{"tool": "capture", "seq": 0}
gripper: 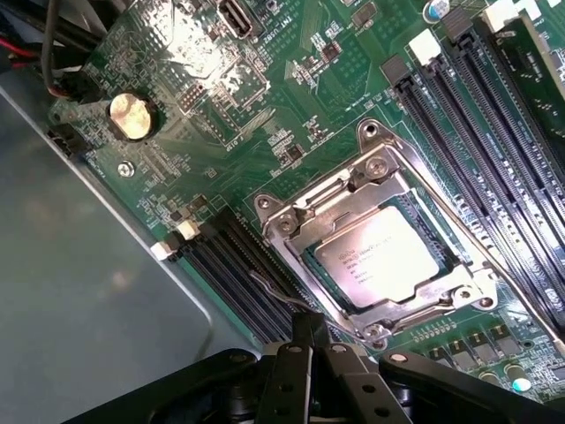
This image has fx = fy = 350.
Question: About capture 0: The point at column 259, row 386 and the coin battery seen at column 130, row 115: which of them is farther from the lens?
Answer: The coin battery seen at column 130, row 115

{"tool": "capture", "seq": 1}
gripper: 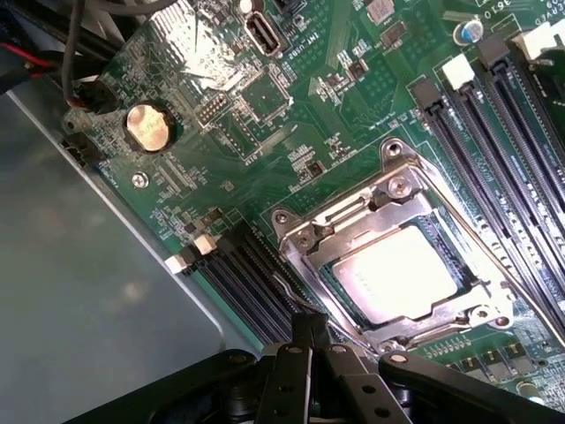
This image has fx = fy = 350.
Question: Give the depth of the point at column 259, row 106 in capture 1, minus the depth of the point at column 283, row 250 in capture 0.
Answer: -0.03 m

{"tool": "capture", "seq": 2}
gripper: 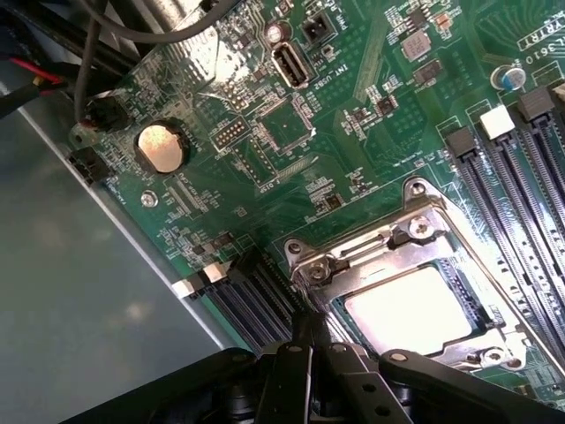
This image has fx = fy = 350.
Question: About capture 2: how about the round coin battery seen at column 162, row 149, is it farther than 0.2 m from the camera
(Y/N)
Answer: N

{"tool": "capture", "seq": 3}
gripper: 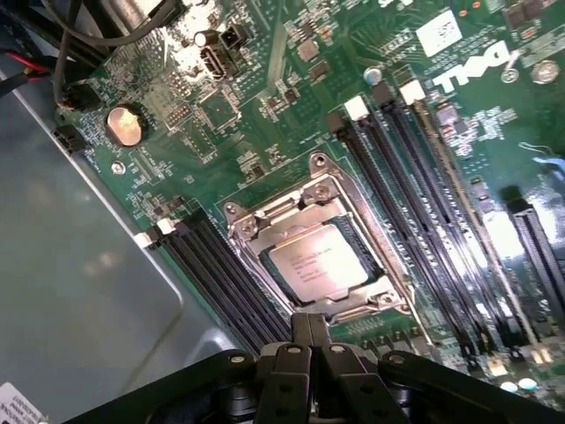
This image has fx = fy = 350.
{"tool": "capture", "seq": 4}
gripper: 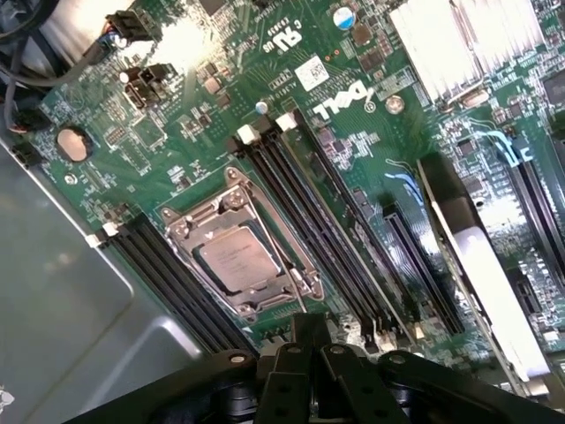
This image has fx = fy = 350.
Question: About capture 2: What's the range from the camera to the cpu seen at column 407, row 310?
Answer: 0.15 m

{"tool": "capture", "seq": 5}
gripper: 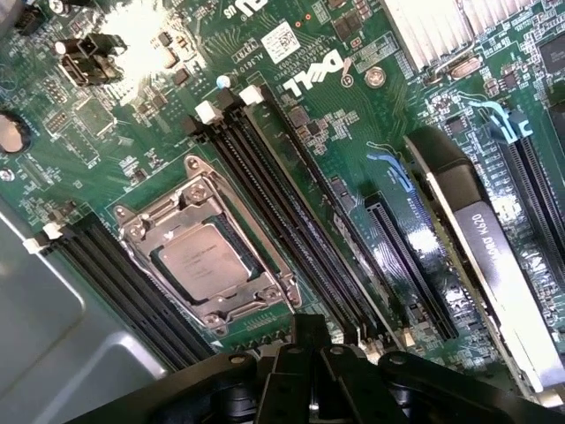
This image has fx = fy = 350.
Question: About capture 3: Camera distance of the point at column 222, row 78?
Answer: 0.15 m

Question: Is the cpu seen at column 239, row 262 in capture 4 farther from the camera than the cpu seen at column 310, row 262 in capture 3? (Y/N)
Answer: Y

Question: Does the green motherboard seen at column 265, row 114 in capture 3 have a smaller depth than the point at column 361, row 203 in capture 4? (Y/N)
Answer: Y

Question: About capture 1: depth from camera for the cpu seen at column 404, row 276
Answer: 0.15 m

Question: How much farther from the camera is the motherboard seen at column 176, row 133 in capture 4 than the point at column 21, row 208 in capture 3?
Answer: 0.03 m

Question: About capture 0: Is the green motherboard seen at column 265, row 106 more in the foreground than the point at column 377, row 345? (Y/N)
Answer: Y

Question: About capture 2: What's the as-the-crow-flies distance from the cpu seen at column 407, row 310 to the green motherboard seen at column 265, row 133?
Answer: 0.09 m

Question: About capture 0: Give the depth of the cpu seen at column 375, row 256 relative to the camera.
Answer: 0.15 m

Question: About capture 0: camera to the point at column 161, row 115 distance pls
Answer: 0.16 m

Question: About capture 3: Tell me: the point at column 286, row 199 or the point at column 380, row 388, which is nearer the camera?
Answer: The point at column 380, row 388

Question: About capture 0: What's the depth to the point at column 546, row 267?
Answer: 0.14 m

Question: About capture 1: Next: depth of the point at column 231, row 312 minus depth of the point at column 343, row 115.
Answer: 0.06 m

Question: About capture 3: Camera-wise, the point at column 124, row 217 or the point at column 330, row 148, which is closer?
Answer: The point at column 330, row 148

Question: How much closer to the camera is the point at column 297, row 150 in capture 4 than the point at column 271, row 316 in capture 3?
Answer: 0.04 m

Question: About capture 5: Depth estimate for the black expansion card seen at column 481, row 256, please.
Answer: 0.09 m

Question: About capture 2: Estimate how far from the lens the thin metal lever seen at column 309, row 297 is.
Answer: 0.16 m

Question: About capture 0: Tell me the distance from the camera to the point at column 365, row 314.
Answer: 0.17 m

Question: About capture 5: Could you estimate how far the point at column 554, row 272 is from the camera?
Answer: 0.17 m

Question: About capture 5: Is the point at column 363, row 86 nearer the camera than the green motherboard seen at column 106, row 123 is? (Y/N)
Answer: Y

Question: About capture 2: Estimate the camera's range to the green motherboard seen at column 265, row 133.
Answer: 0.14 m

